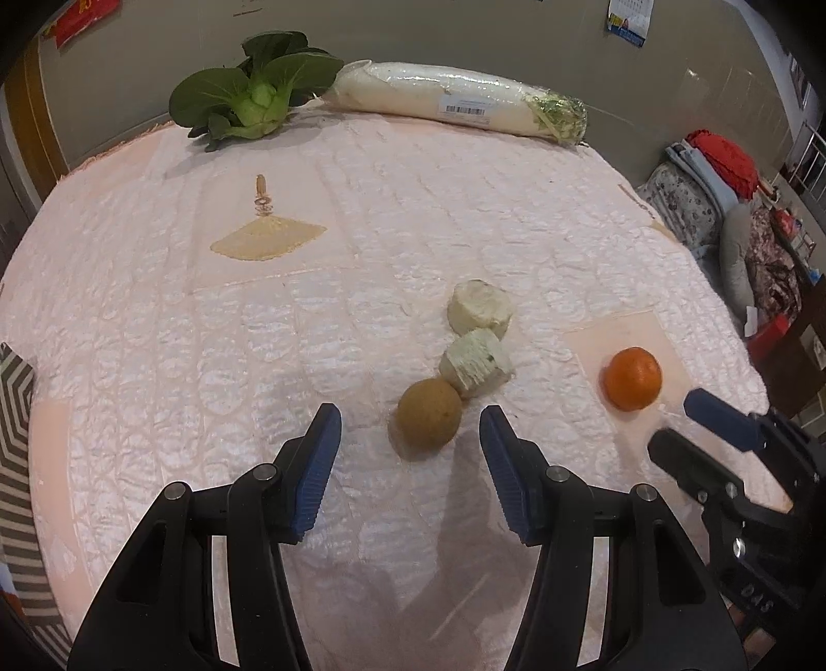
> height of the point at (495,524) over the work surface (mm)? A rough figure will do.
approximately 0 mm
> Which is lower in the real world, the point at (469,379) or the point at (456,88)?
the point at (469,379)
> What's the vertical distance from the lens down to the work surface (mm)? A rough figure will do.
approximately 132 mm
